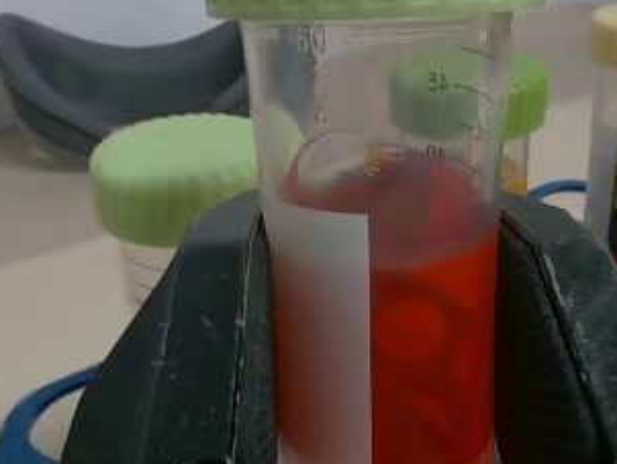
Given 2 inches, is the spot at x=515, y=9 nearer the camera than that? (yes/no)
No
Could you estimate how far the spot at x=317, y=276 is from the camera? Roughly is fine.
3 inches or so.
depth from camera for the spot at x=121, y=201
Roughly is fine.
6 inches.
